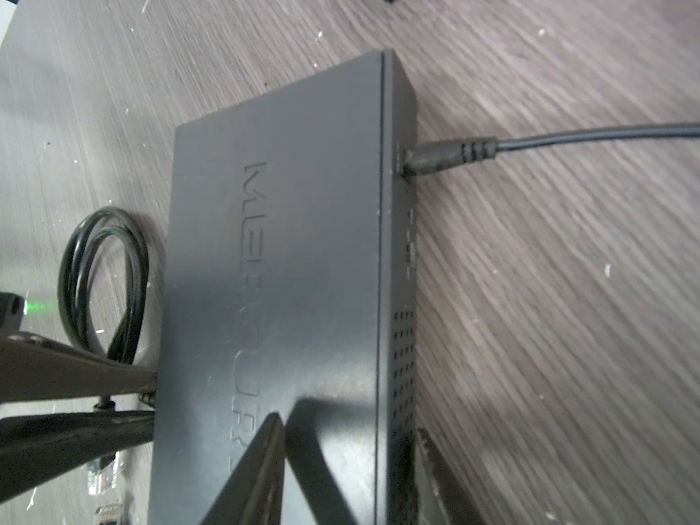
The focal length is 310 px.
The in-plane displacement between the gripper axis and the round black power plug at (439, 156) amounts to 3 cm to the right and 7 cm up.
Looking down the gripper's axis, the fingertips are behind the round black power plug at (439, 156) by 3 cm.
